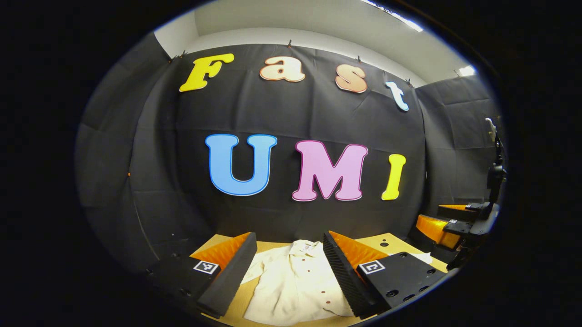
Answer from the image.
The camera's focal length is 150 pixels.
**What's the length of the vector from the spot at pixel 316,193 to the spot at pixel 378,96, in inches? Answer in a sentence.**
Measured in 3D, the distance from the spot at pixel 316,193 to the spot at pixel 378,96 is 28.3 in.

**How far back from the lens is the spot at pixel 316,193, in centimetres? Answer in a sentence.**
The depth of the spot at pixel 316,193 is 65.9 cm.

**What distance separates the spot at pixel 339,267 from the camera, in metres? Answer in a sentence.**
Measured from the camera, the spot at pixel 339,267 is 0.079 m away.

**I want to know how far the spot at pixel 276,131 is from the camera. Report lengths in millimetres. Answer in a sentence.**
The camera sees the spot at pixel 276,131 at a depth of 637 mm.

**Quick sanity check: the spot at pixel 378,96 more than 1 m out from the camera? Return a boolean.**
false

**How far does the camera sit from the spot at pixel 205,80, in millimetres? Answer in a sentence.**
The spot at pixel 205,80 is at a depth of 589 mm.

